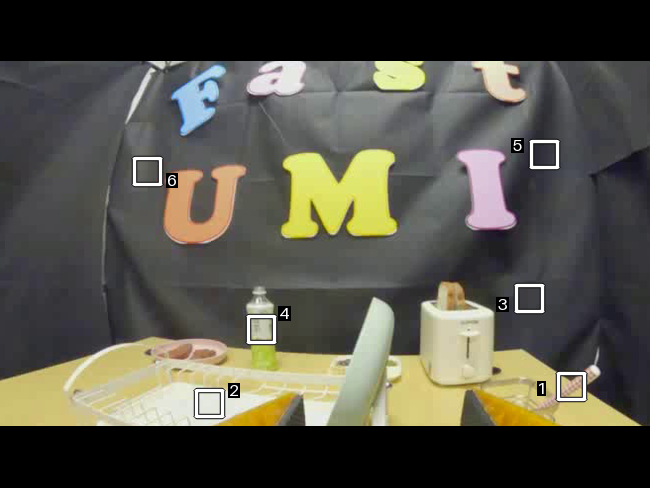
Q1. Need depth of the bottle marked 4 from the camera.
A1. Approximately 67.6 centimetres

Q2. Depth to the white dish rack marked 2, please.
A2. Approximately 41.6 centimetres

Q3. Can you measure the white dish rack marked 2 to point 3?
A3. Approximately 91.2 centimetres

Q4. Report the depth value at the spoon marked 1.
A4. Approximately 19.8 centimetres

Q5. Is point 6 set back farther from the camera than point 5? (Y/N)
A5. Y

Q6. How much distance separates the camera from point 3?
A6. Approximately 81.7 centimetres

